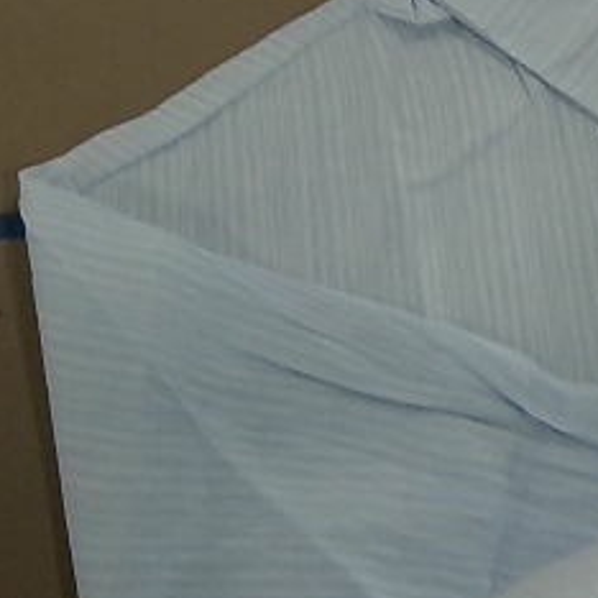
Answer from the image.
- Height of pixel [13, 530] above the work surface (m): 0.00
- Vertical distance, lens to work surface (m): 0.43
